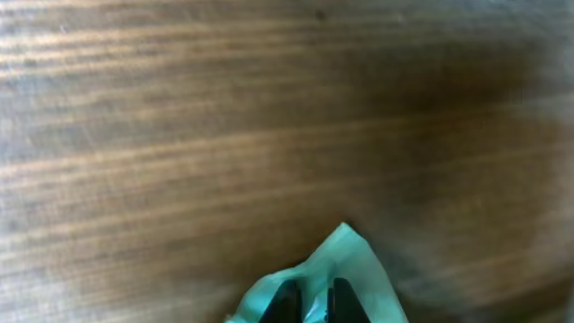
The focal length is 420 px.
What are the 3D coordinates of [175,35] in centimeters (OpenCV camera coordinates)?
(-1.8, -2.1, 6.9)

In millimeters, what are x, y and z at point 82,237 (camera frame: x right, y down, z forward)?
(-38, 14, 80)

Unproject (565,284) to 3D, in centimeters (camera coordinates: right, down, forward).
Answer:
(9.2, 4.1, 13.1)

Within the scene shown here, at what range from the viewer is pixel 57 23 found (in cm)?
6.4

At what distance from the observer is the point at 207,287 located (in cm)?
9.3

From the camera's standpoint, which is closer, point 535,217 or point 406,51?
point 406,51

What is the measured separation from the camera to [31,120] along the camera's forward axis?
0.069 metres

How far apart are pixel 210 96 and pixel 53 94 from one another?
0.079 feet

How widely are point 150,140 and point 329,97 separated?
34mm

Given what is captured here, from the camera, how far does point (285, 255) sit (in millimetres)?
95

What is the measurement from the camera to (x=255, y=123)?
0.079m

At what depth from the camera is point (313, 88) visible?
7.9cm

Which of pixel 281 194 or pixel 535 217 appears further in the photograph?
pixel 535 217

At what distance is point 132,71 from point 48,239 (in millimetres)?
35

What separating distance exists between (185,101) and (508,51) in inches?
2.67

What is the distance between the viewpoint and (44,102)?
6.9cm

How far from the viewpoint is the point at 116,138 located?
0.074 metres

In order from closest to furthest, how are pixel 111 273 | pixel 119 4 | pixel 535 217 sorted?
pixel 119 4 < pixel 111 273 < pixel 535 217

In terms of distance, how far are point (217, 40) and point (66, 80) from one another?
0.96 inches

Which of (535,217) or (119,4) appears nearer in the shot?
(119,4)

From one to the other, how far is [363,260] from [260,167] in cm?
3.6

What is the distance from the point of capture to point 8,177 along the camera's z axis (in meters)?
0.072

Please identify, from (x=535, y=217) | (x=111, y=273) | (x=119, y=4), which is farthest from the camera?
(x=535, y=217)
